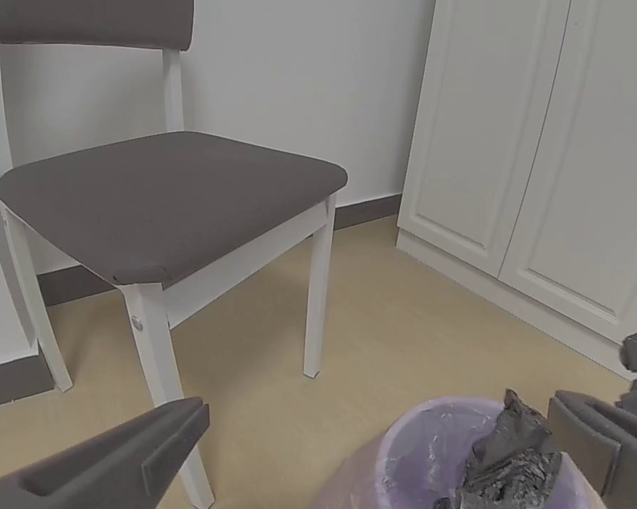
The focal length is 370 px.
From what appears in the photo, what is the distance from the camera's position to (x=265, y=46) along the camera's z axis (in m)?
0.889

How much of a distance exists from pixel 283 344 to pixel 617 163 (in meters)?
0.852

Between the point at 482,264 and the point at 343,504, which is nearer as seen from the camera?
the point at 343,504

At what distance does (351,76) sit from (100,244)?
1.016m

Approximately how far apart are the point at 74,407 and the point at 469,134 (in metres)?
1.110

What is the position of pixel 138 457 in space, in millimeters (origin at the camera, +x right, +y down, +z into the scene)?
(-40, 44, 73)

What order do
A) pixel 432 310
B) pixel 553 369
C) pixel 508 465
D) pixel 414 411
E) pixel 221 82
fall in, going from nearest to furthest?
pixel 508 465 → pixel 414 411 → pixel 553 369 → pixel 221 82 → pixel 432 310

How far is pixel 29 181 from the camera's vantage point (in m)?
0.390

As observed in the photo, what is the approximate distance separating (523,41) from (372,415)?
918 mm

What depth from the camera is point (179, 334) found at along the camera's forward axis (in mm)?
826

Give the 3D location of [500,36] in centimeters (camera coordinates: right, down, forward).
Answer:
(45.1, -55.1, 76.8)

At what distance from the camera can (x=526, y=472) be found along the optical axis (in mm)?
256

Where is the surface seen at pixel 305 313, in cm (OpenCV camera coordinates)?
(-3.5, 14.9, 93.5)

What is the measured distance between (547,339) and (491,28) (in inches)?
33.38

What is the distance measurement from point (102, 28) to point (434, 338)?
0.925m

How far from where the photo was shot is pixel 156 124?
82.8 centimetres

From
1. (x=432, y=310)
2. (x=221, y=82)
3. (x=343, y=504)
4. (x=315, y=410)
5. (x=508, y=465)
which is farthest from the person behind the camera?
(x=432, y=310)

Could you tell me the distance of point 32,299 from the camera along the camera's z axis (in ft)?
1.761

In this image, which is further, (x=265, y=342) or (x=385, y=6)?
(x=385, y=6)

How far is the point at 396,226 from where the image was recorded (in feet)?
4.737

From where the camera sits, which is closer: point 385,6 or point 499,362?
point 499,362

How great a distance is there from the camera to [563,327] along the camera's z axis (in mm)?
845

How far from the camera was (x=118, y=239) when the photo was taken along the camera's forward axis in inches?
11.79
